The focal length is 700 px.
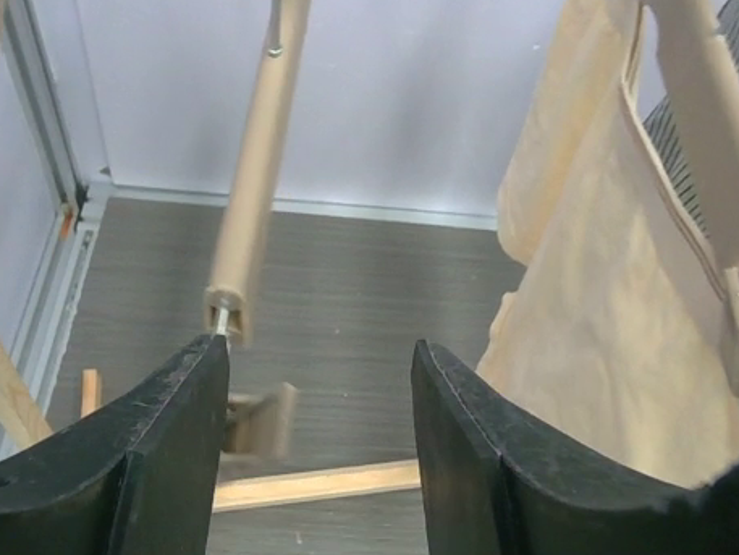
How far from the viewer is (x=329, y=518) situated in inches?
24.63

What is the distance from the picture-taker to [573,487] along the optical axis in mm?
73

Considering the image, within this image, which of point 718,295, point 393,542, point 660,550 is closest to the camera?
point 660,550

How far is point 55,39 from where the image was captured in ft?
2.161

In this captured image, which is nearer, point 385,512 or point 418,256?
point 385,512

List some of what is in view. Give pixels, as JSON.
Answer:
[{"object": "bare hangers", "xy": [266, 154]}]

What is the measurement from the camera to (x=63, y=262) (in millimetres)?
767

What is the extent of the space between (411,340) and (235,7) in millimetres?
375

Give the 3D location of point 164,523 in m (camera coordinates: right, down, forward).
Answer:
(-0.026, 0.031, 0.088)

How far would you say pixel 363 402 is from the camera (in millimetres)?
696

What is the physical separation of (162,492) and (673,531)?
62mm

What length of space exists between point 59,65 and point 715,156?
25.11 inches

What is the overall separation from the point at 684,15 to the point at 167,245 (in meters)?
0.607

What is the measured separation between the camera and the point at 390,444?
676mm

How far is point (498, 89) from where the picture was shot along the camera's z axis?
2.358ft

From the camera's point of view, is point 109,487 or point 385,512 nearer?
point 109,487

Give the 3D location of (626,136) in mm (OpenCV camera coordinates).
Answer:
(113, -62, 315)

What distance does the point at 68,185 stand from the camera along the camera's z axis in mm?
797
